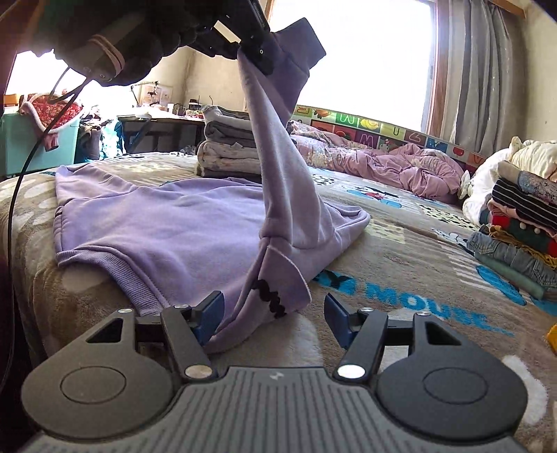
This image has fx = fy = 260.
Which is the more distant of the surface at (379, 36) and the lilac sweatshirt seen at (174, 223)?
the surface at (379, 36)
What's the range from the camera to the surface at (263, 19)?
18.9 centimeters
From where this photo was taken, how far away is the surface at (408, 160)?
146.0 centimeters
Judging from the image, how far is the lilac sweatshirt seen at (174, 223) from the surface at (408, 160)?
159.7 centimeters
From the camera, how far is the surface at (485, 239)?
37.6 centimeters
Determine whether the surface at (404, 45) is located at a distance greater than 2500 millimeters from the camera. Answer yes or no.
no
